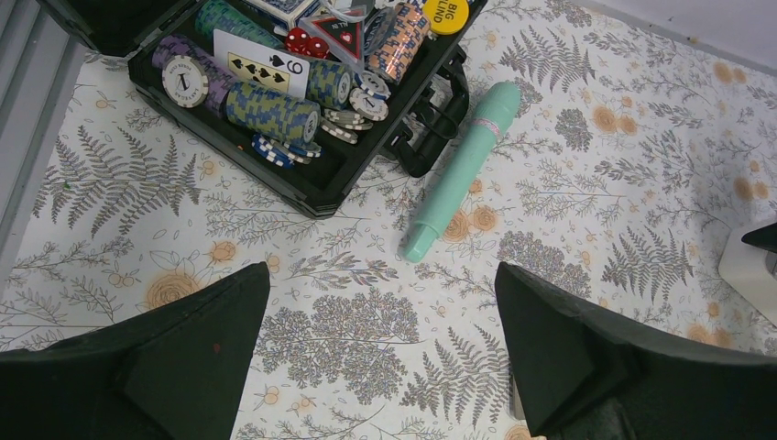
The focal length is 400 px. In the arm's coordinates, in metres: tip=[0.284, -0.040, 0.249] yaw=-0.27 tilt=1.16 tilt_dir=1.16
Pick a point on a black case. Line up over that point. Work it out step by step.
Black case: at (112, 25)
Spot straight below the gripper: (312, 308)
Gap right in the image ~ -0.174 m
Gap up in the image ~ 0.210 m
Image right, in the arm's axes = (cos(yaw), sin(yaw)) = (cos(-0.27), sin(-0.27)) = (0.964, -0.267)
Image up, in the arm's axes = (-sin(yaw), cos(yaw)) = (0.267, 0.964)
Move = gap right * image right + gap up * image up = -0.174 * (0.964, -0.267) + 0.210 * (0.267, 0.964) = (-0.112, 0.249) m
New position = tip + move = (0.284, -0.040) + (-0.112, 0.249) = (0.172, 0.209) m
Distance to move = sqrt((-0.112)**2 + 0.249**2) = 0.273 m
Lined up before moving (within 0.02 m)? 0.273 >= 0.02, so no
